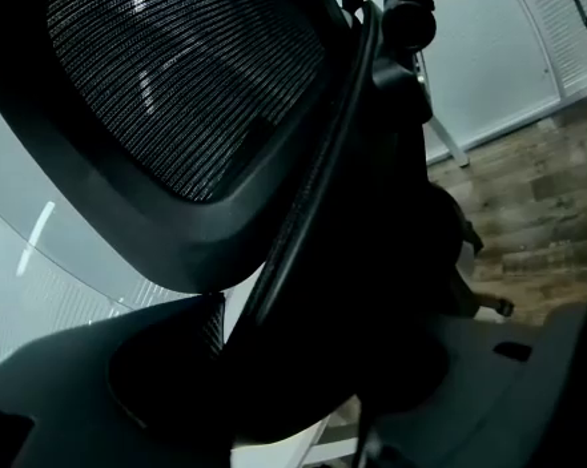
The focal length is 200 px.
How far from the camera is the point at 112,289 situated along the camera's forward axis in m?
0.60

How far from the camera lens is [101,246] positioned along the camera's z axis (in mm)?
583

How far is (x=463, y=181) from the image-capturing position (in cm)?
89.3

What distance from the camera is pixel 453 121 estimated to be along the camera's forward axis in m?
0.78

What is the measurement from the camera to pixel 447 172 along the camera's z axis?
0.98m

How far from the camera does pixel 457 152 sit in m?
0.86
